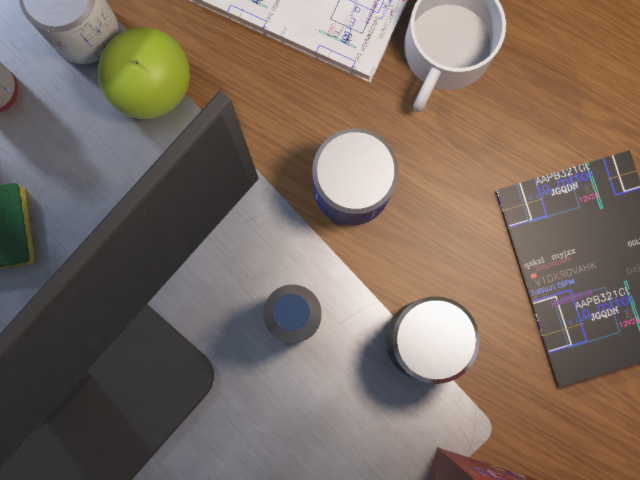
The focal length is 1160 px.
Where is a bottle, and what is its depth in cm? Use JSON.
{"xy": [292, 313], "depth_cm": 94.0}
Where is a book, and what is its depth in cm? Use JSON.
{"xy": [580, 263], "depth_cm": 108.2}
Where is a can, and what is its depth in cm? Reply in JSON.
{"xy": [432, 340], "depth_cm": 97.7}
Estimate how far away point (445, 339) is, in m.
0.977
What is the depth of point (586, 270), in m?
1.081
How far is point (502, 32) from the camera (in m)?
1.036
